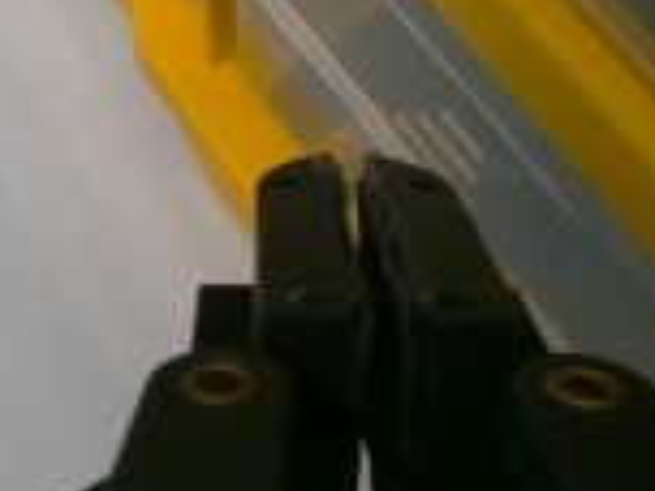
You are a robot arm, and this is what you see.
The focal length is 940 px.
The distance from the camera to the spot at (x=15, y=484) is 7.1in.
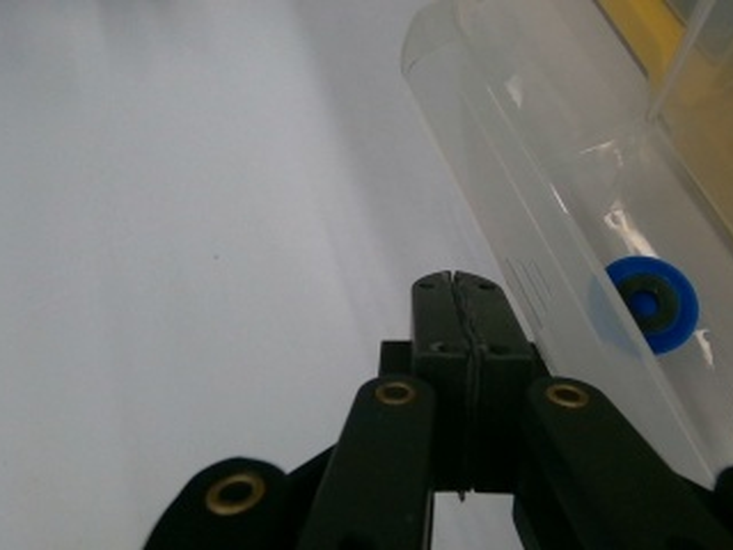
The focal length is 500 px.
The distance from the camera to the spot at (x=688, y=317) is 5.9in.
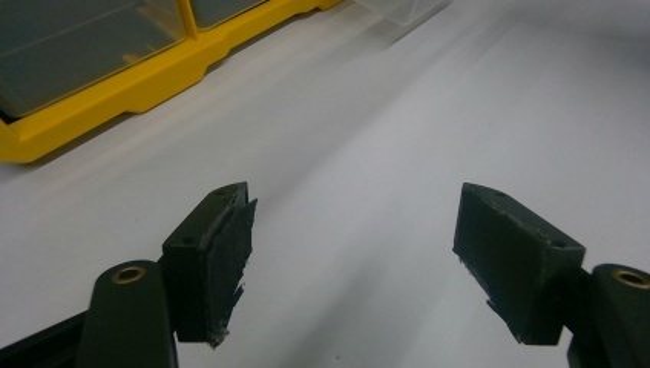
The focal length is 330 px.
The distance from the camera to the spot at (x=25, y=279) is 6.3in.
